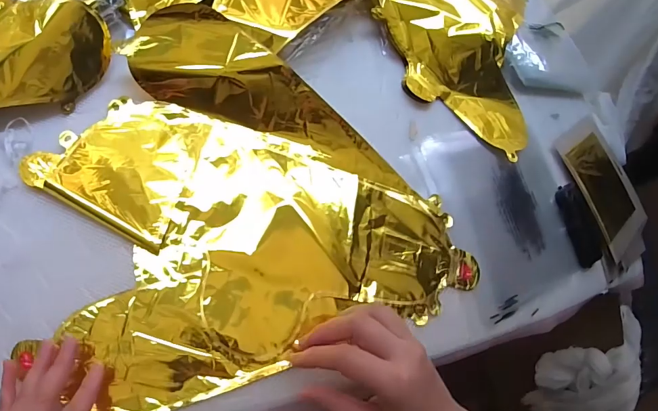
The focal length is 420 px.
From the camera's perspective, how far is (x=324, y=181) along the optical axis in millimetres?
398

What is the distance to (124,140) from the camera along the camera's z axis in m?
0.35

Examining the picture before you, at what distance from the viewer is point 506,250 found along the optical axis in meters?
0.45

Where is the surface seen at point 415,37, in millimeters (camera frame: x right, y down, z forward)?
(118, -212, 492)

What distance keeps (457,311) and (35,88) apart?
0.47m

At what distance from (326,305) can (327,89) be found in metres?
0.23

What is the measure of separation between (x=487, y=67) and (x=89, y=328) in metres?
0.55

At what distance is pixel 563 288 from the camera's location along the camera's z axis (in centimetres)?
47.2

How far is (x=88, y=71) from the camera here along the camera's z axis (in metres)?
0.35

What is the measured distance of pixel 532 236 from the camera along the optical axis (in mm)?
469

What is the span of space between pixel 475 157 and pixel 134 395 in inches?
17.26

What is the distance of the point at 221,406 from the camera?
0.30 meters

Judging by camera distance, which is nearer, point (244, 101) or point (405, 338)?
point (405, 338)

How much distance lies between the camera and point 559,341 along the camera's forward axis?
68.8 centimetres

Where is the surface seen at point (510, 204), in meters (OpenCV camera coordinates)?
(0.221, -0.010, 0.472)

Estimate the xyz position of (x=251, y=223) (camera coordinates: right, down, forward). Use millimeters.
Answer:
(-68, 16, 361)

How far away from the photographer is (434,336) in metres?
0.38

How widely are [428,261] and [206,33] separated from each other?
0.31 meters

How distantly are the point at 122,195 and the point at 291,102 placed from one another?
0.18 m
